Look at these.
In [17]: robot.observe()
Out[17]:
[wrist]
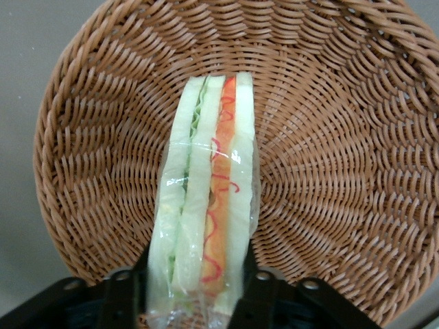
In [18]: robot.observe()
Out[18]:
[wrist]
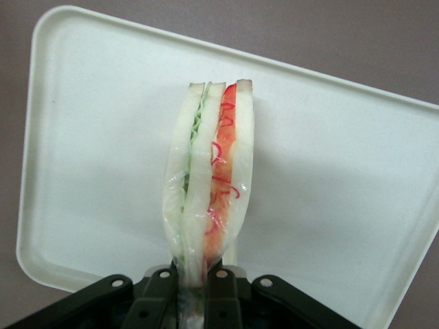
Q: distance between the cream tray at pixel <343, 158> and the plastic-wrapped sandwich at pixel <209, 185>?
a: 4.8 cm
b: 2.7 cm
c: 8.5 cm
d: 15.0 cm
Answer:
d
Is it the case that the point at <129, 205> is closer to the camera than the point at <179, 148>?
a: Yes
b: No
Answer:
b
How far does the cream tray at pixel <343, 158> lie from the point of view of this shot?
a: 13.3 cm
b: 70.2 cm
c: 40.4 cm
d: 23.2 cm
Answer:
d
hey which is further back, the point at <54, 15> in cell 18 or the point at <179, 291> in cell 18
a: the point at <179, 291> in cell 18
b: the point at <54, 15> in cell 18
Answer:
b
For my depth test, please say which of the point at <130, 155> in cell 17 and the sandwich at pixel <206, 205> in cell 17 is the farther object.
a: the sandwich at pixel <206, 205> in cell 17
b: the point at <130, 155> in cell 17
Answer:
b
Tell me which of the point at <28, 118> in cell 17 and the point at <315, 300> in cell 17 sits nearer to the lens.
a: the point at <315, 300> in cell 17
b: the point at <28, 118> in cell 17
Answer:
a
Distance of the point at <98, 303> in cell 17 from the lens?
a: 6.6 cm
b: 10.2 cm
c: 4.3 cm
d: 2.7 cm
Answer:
b
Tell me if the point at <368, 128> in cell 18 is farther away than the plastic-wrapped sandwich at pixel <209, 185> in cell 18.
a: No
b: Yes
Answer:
b
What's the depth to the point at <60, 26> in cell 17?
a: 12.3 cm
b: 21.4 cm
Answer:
b
